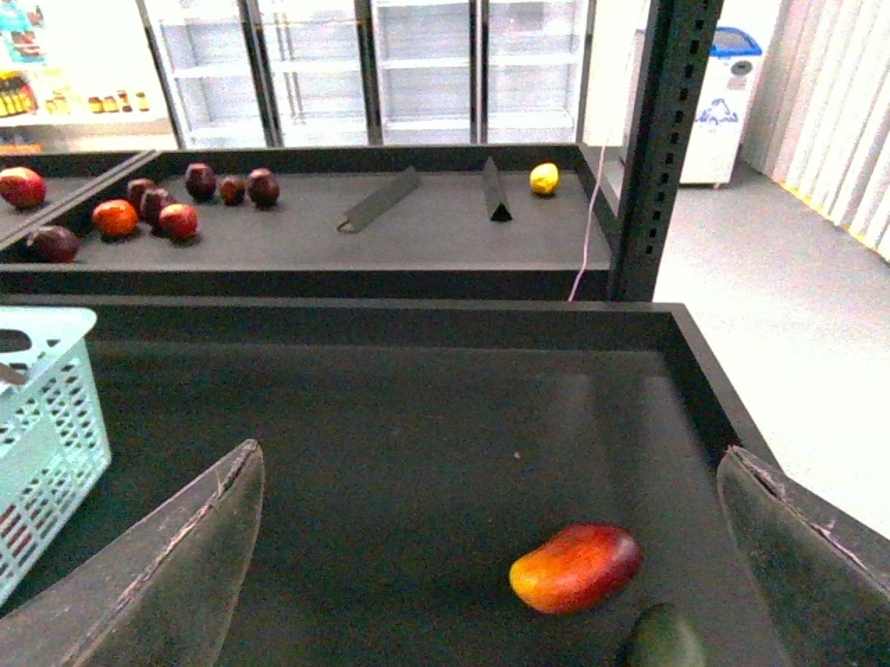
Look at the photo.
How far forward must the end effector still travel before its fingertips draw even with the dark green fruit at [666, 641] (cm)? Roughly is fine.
The forward distance from the fingertips along the approach axis to the dark green fruit at [666, 641] is 17 centimetres.
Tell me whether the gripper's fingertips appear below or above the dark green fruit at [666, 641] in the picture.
The gripper's fingertips appear above the dark green fruit at [666, 641] in the picture.
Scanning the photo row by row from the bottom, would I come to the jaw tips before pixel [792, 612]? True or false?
False.
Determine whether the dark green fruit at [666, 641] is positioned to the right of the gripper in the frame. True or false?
True.
